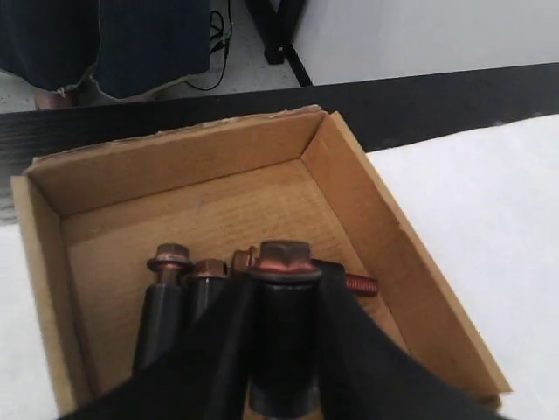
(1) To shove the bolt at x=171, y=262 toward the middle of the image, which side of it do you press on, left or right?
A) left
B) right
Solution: A
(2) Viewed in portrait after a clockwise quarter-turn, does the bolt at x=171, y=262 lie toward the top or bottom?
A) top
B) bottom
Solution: A
